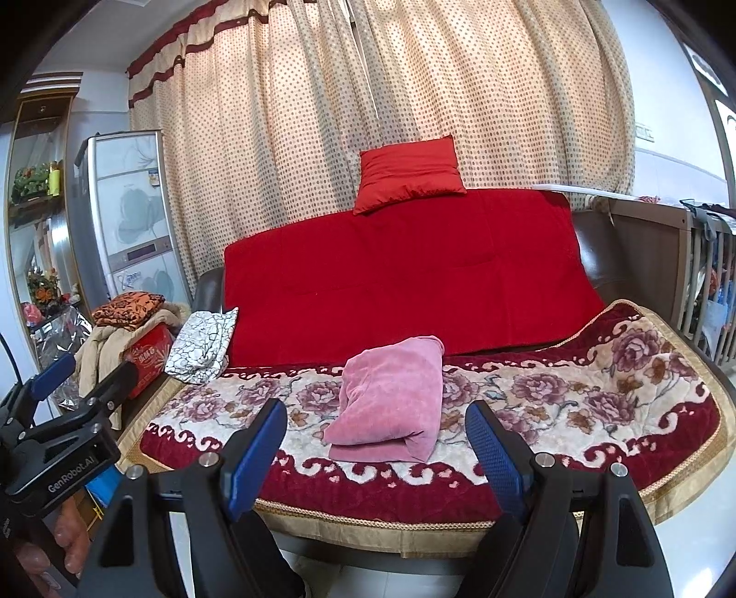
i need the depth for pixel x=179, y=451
Approximately 21.7 inches
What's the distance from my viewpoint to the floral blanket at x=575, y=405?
Approximately 17.9 inches
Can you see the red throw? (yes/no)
Yes
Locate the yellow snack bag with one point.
The camera can't see the yellow snack bag from here.
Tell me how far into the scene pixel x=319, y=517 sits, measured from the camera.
Approximately 16.5 inches
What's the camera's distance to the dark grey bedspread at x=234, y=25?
I don't see any dark grey bedspread in this image.
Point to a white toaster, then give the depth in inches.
There isn't a white toaster in this view.
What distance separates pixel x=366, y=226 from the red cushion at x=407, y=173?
Approximately 10.4 inches
